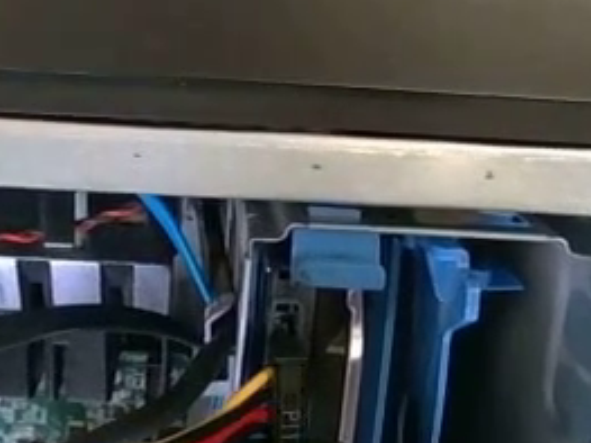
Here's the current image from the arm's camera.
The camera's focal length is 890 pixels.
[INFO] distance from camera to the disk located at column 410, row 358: 8.3 inches
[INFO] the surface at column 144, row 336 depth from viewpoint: 9.0 inches
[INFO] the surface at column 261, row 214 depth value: 6.6 inches
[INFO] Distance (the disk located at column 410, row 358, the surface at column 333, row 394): 1.7 inches
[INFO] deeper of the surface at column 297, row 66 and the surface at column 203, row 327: the surface at column 203, row 327
